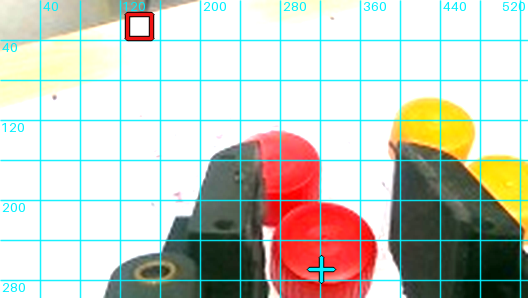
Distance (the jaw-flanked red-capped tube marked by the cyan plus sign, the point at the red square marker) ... 38.2 cm
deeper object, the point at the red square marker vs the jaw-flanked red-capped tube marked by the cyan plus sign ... the point at the red square marker
